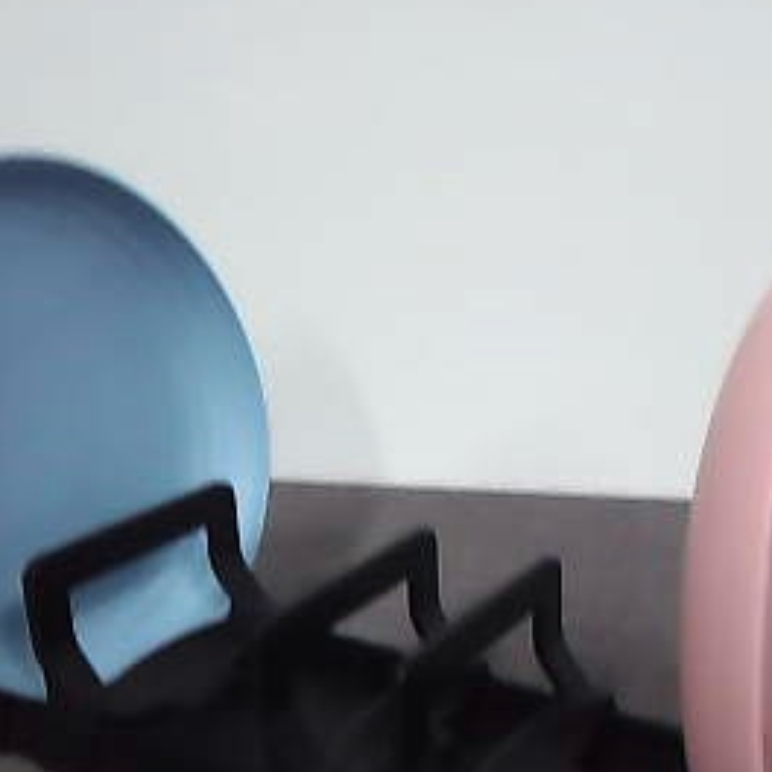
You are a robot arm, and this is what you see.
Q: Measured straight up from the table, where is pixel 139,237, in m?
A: 0.166 m
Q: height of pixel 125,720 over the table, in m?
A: 0.020 m
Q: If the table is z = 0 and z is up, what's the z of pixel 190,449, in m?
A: 0.080 m
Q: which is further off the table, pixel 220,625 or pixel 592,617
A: pixel 220,625
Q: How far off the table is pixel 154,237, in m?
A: 0.165 m
